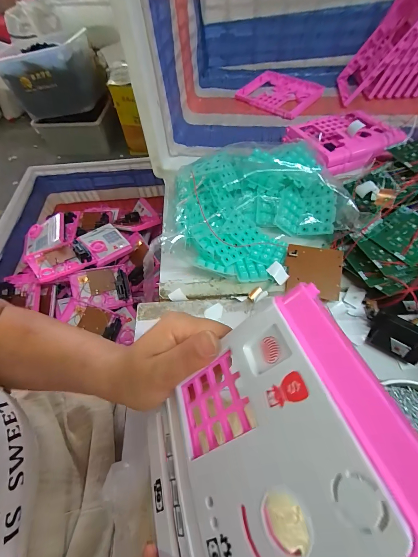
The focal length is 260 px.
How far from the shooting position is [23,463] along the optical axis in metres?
0.21

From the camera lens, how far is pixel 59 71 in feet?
4.40

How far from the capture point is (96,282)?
2.534ft

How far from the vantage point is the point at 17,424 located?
8.82 inches

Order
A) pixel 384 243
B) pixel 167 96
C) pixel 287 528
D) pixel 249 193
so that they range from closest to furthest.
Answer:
pixel 287 528
pixel 384 243
pixel 249 193
pixel 167 96

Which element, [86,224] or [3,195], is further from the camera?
[3,195]

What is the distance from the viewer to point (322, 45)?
24.48 inches

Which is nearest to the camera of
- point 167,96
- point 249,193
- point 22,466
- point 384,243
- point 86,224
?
point 22,466

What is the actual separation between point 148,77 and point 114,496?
1.729 ft

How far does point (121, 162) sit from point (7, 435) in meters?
0.97

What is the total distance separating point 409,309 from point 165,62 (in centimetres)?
54.2

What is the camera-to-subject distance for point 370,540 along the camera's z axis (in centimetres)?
9.2

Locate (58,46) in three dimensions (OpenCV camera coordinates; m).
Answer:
(-0.805, -1.241, 1.340)

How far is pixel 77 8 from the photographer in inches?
60.66

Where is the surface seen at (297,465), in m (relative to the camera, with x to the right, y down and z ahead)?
(0.039, 0.083, 0.116)

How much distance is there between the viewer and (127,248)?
0.82m

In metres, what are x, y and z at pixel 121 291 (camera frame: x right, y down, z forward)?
(-0.273, 0.041, 0.791)

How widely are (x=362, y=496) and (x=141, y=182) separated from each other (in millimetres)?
1105

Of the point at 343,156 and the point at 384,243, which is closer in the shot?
the point at 384,243

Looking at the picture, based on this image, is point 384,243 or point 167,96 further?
point 167,96

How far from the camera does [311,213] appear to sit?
39.9 cm

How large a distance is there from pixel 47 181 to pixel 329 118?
1.02m

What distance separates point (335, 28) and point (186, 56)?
357 mm
